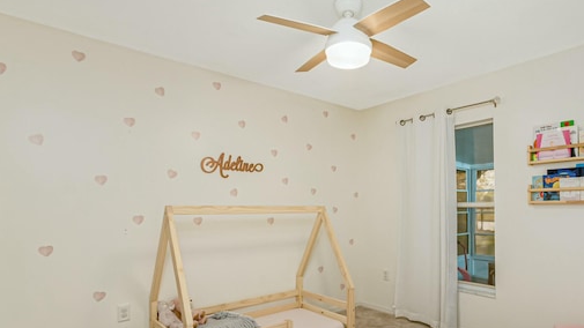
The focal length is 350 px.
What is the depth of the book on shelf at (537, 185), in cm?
273.4
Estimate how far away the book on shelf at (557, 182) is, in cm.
264.3
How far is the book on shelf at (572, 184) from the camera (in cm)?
255.3
